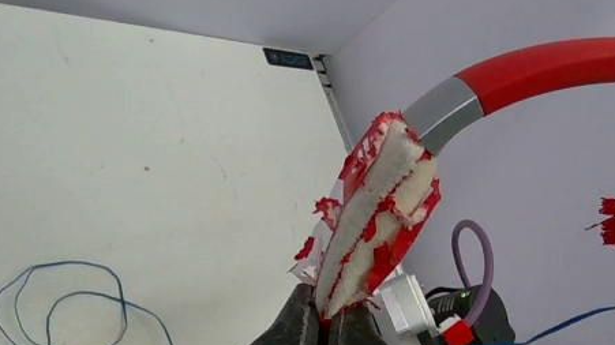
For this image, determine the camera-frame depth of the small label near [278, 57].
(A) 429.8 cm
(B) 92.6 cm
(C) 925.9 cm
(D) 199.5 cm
(B)
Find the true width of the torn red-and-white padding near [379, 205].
2.1 cm.
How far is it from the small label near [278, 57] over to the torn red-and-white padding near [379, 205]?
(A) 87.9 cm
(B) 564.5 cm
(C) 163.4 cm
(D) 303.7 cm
(A)
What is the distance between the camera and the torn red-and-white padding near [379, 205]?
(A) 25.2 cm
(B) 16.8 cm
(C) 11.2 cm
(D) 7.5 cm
(C)
